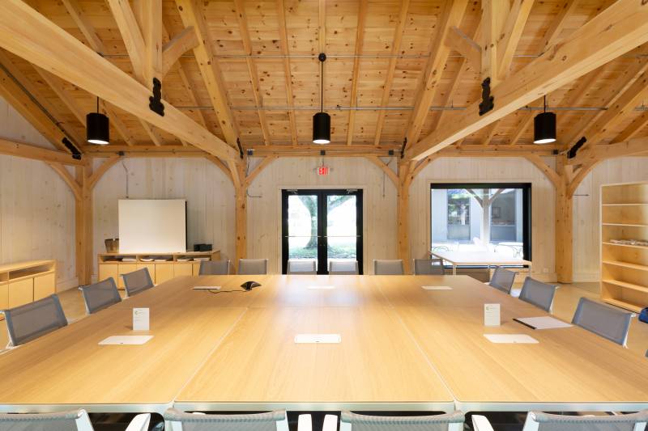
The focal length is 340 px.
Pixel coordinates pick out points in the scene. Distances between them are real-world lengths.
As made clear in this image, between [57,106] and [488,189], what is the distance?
356 inches

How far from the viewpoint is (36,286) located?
5.69m

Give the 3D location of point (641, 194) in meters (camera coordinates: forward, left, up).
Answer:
(5.66, -5.30, 0.35)

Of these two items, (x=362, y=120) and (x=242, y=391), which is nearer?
(x=242, y=391)

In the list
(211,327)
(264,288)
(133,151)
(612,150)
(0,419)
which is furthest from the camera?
(133,151)

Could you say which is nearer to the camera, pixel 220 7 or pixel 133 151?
pixel 220 7

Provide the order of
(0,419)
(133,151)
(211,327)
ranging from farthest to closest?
(133,151), (211,327), (0,419)

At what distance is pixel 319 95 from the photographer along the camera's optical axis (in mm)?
6000

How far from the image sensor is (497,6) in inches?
127

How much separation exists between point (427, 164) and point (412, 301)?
16.2 ft

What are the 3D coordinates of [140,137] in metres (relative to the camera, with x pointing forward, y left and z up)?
(7.20, 3.89, 1.65)

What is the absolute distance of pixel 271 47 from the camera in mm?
5090

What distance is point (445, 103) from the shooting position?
6.01 metres

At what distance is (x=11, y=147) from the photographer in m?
5.40

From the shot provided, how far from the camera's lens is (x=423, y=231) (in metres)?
7.71

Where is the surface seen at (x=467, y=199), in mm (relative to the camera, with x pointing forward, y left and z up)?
(7930, -3356, 378)

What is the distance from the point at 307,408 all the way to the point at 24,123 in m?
7.56

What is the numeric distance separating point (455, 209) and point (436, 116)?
2.43 m

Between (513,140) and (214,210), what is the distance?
6.60 m

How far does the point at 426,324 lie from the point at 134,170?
24.1ft

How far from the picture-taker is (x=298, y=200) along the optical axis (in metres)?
7.71

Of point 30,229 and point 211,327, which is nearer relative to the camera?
point 211,327

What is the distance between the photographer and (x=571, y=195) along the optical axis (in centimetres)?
737
